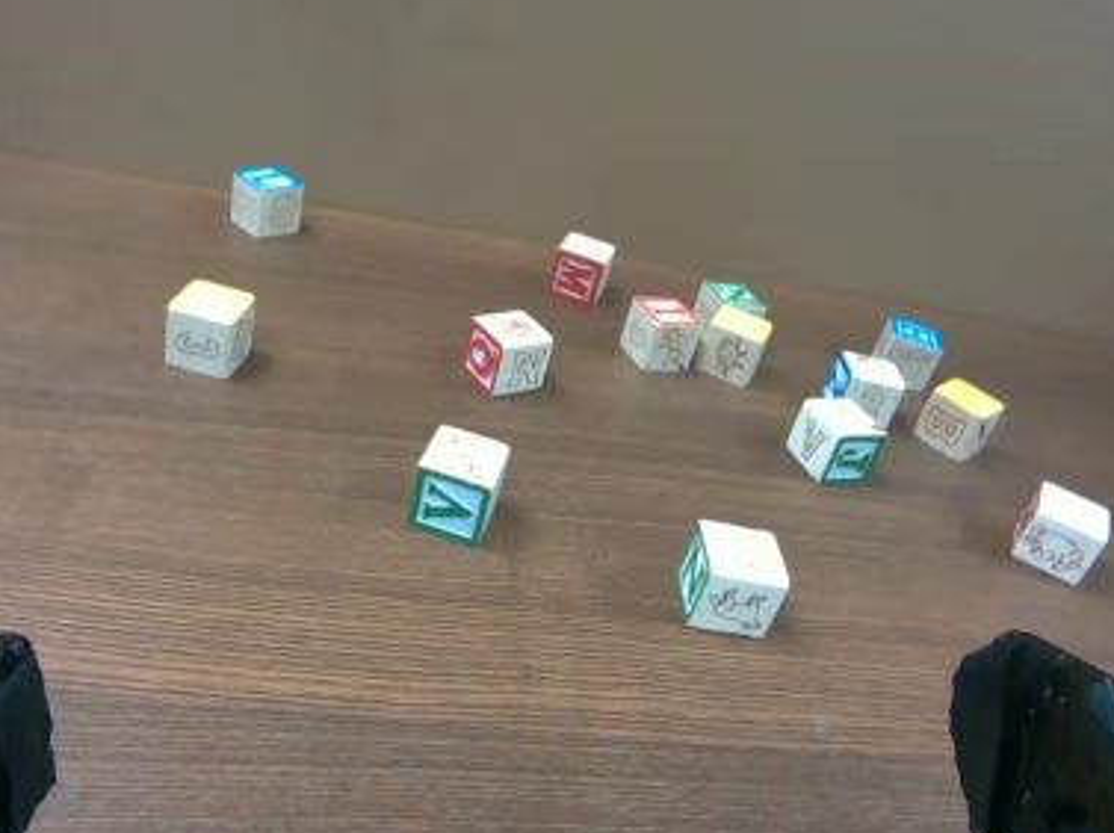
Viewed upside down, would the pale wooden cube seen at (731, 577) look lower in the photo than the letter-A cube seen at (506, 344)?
no
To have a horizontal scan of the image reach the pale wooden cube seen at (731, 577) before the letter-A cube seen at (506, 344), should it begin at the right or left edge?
right
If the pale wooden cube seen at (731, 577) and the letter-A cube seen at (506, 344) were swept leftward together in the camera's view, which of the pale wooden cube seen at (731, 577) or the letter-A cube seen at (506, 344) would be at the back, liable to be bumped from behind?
the pale wooden cube
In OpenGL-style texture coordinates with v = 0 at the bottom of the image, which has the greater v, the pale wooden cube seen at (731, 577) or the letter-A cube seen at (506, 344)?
the letter-A cube
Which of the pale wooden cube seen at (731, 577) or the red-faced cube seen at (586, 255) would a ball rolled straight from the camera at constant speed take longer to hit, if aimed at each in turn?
the red-faced cube
